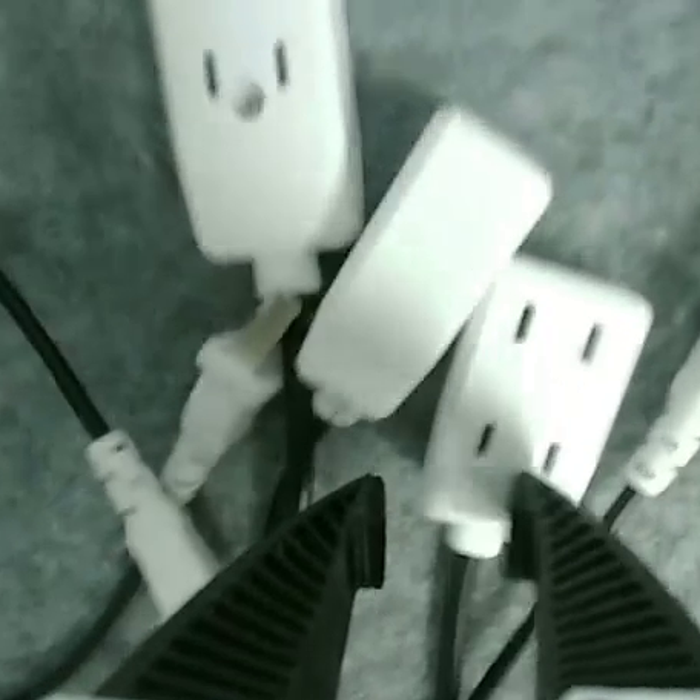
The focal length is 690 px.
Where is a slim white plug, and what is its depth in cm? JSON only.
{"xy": [241, 379], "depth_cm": 12.4}
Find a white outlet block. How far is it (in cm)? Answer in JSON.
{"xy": [470, 195], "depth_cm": 11.6}
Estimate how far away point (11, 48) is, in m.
0.136
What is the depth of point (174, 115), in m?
0.119
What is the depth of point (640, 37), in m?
0.126
